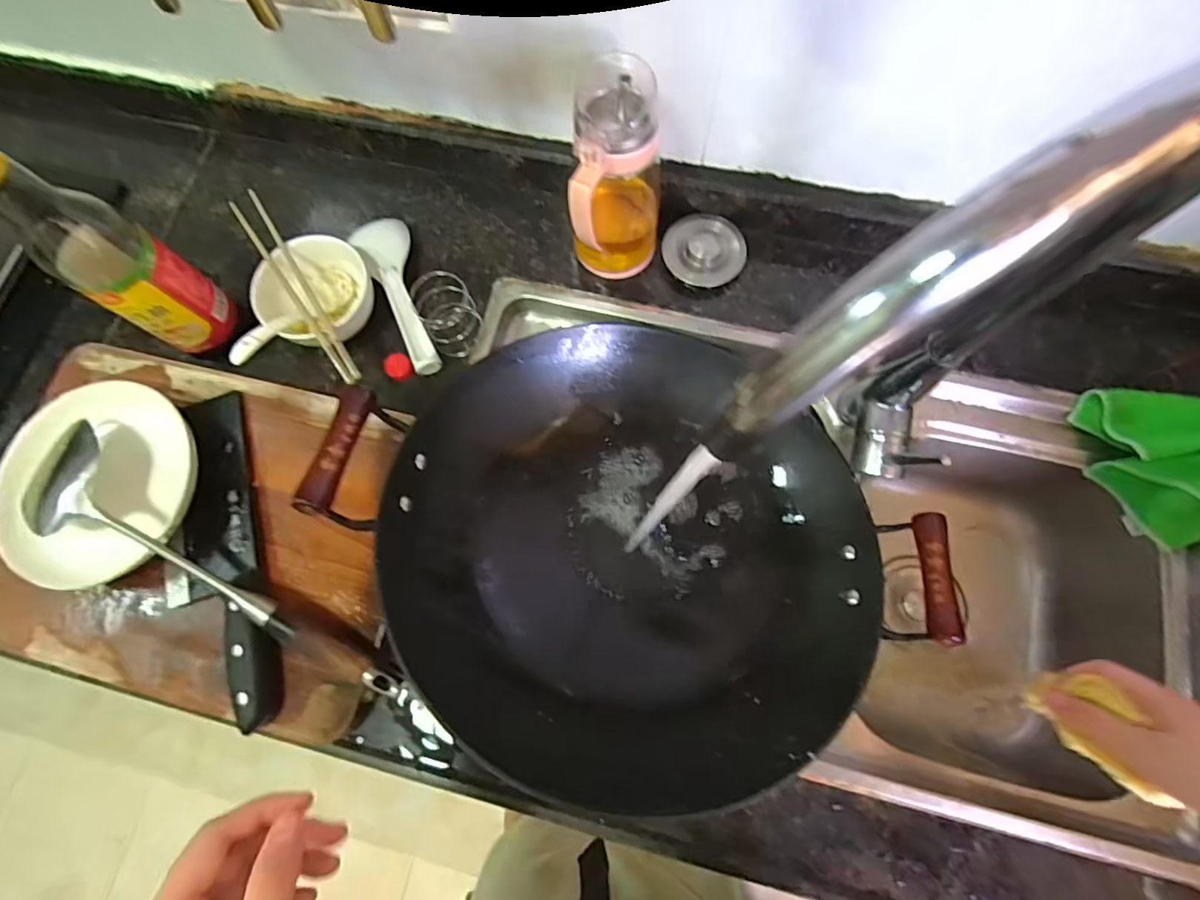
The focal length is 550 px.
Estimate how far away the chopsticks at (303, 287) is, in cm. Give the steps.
Endpoints: (234, 202), (349, 385)
True span ≈ 20.3 cm
Apparent span = √((349 - 234)² + (385 - 202)²) = 216 px
Depth = focal length · true span / apparent span = 550 · 20.3 / 216 = 51.7 cm
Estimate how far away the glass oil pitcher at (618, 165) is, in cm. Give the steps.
Endpoints: (614, 51), (612, 280)
True span ≈ 20.8 cm
Apparent span = √((614 - 612)² + (280 - 51)²) = 229 px
Depth = focal length · true span / apparent span = 550 · 20.8 / 229 = 50.0 cm
